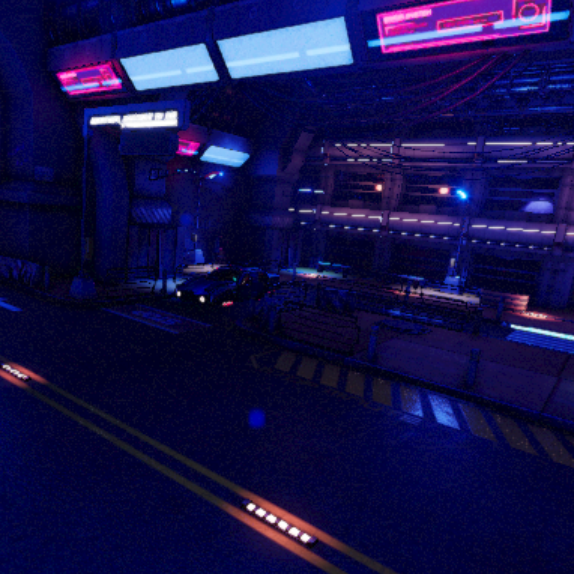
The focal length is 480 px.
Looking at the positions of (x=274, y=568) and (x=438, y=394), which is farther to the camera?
(x=438, y=394)

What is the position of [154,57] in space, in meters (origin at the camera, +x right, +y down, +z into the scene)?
(-5.00, -8.45, 17.55)

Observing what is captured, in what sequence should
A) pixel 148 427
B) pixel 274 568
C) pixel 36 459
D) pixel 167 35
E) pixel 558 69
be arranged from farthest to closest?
pixel 558 69 > pixel 167 35 > pixel 148 427 > pixel 36 459 > pixel 274 568

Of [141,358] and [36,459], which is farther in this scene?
[141,358]

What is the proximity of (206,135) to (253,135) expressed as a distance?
5.18 m

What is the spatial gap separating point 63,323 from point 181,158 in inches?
703

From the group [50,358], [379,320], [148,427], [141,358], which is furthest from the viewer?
[379,320]

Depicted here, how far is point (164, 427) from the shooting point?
910cm

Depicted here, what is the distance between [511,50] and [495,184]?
796 inches

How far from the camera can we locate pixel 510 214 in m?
30.9

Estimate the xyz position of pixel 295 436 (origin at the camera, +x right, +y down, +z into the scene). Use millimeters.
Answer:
(107, 2983, 9583)

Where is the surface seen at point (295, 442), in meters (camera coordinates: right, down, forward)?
(0.10, 3.02, 9.33)

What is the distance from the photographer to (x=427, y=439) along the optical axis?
10371 millimetres

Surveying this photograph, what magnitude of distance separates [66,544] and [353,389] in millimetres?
8376

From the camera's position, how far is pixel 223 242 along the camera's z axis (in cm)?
3438

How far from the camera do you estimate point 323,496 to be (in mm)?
7666

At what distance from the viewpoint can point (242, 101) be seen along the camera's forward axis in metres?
31.6

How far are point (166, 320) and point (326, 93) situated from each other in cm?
1735

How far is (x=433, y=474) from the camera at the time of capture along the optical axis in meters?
8.95

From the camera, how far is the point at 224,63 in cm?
1631

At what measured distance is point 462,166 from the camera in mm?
31565

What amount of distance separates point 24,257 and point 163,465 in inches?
690

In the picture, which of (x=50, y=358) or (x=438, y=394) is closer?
(x=50, y=358)
